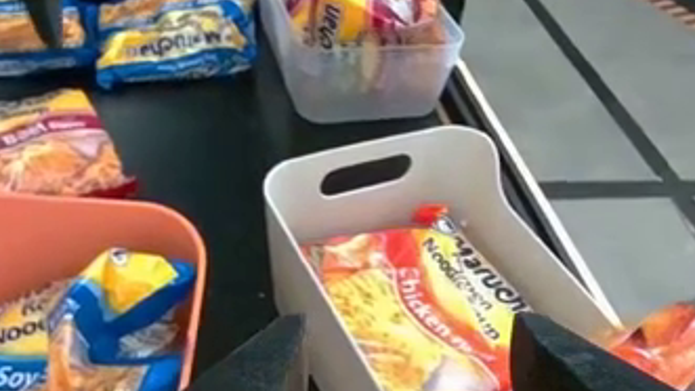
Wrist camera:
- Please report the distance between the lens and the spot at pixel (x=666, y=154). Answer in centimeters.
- Approximately 200.2 centimeters
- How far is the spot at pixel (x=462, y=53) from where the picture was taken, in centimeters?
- Approximately 233.6 centimeters
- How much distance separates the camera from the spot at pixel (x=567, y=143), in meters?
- Approximately 1.988 meters
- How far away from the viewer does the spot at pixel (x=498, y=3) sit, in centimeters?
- Approximately 266.3 centimeters
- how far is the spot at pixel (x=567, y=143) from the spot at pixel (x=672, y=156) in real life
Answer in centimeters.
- Approximately 31.7 centimeters
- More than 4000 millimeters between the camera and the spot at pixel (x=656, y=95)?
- No
